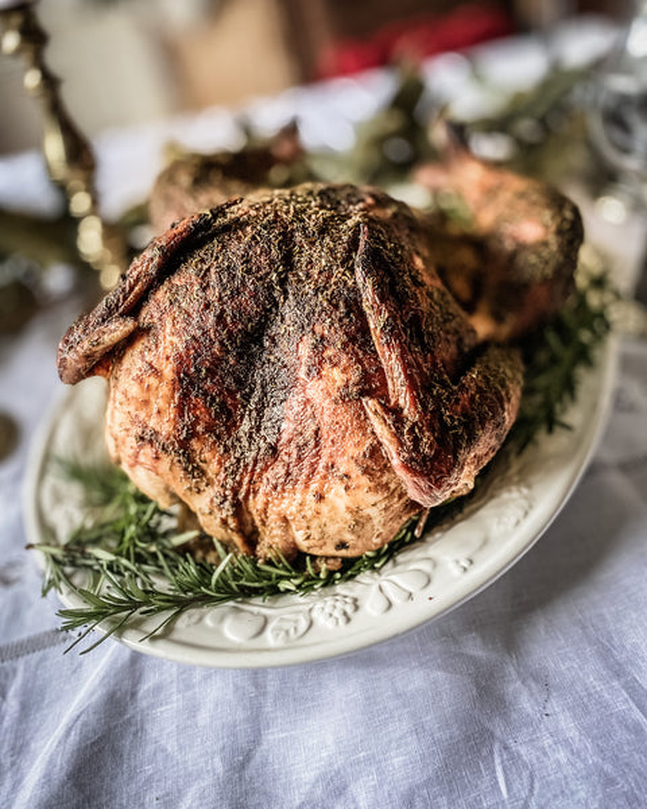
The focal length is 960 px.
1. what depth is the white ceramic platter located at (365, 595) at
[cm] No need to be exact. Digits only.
54
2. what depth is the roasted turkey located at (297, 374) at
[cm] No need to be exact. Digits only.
54
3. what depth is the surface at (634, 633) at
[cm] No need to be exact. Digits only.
56
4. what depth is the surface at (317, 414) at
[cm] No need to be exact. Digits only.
54
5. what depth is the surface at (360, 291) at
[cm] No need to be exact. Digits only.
54
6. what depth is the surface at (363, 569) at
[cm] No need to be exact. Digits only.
57
